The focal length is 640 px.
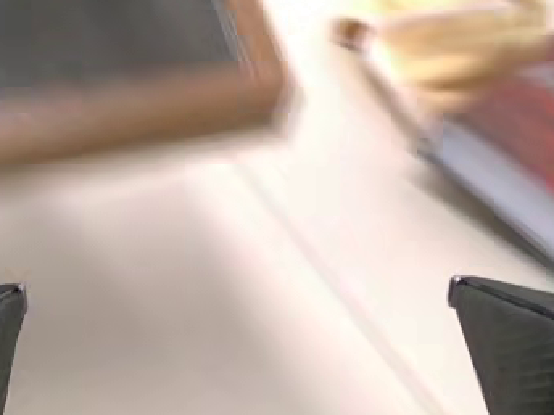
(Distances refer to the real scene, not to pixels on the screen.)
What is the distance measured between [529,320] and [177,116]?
0.327 feet

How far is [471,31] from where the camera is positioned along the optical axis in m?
0.472

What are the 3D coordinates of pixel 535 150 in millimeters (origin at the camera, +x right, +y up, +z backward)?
(142, 31, -380)

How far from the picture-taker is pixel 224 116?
0.167 metres

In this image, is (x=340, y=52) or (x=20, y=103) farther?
(x=340, y=52)

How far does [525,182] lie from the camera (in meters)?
0.363

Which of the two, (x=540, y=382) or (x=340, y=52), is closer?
(x=540, y=382)

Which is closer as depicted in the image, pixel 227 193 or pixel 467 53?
pixel 227 193

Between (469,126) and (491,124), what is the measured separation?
1.8 cm

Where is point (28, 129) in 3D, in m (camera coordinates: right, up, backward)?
(-0.058, 0.019, -0.144)

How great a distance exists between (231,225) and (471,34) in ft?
0.816

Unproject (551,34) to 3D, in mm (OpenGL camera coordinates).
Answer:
(193, 123, -492)

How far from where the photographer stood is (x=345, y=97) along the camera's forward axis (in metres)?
0.469

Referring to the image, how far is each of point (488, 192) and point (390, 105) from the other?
5.13 inches

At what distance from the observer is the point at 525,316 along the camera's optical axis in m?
0.088

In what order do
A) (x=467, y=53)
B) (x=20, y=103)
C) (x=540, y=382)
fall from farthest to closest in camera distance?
1. (x=467, y=53)
2. (x=20, y=103)
3. (x=540, y=382)

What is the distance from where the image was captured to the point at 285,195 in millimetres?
364

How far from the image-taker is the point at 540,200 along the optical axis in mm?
363

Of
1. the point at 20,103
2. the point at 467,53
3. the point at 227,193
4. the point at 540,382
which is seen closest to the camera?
the point at 540,382

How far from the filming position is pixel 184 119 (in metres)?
0.162

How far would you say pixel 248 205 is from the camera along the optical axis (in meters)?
0.346

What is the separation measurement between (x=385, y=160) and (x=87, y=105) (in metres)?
0.299

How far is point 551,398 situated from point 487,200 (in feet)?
1.017
